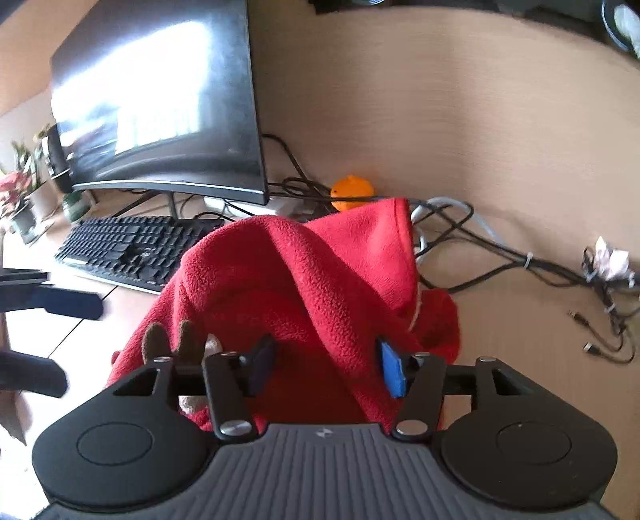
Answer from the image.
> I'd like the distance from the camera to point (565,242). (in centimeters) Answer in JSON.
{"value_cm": 26.6}
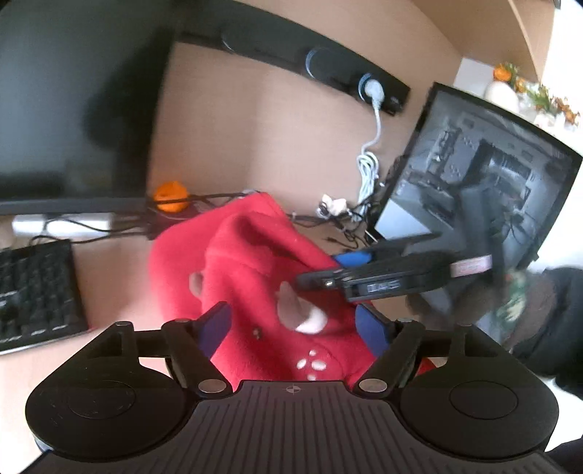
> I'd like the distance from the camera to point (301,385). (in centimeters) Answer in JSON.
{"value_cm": 6.1}
